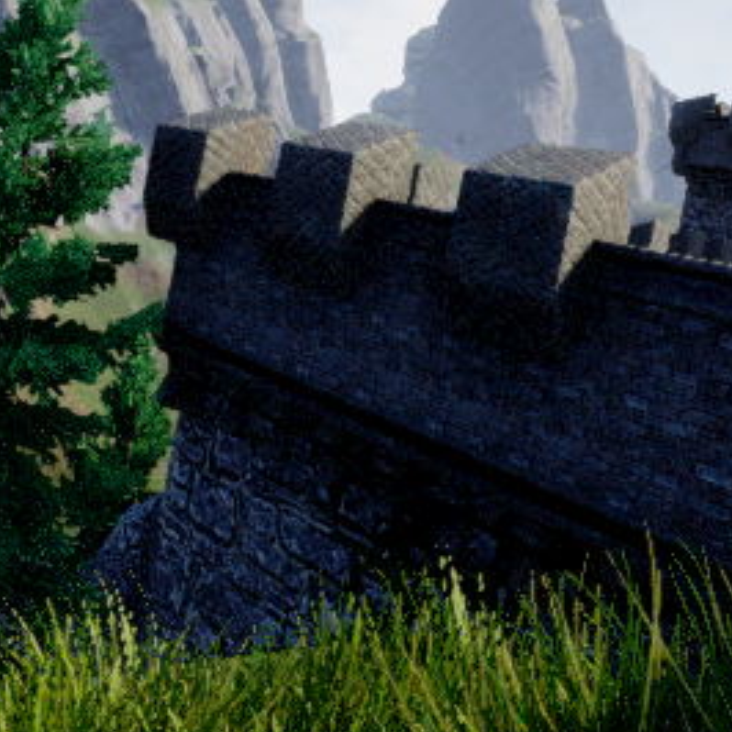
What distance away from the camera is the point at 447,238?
1043cm

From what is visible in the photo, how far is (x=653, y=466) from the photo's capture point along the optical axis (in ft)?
29.6

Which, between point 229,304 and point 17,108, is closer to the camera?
point 17,108

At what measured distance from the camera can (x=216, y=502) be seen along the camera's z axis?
1394cm

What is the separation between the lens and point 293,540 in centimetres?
1287

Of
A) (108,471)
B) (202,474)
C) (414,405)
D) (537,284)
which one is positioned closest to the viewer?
(537,284)

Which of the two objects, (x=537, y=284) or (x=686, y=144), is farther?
(x=686, y=144)

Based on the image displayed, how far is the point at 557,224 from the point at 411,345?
8.55 ft

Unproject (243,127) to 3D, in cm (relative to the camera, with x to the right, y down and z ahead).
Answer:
(-189, -367, 1300)

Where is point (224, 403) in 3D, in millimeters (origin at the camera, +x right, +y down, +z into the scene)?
(-2224, 484, 13812)

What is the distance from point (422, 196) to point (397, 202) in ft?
32.9

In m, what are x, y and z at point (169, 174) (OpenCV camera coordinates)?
(-3.06, -2.96, 13.10)

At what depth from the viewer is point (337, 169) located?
1084cm

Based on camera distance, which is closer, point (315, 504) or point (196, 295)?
point (315, 504)

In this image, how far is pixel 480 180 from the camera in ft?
31.1

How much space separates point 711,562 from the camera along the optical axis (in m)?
8.69

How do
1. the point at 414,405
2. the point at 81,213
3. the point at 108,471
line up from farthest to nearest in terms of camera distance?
the point at 108,471, the point at 81,213, the point at 414,405

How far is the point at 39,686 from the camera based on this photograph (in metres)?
3.48

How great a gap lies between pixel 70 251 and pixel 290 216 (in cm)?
291

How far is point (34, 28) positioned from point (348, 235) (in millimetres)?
5439

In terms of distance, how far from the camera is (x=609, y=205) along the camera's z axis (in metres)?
9.40

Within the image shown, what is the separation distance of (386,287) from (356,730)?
770cm

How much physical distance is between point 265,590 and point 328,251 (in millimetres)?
5092
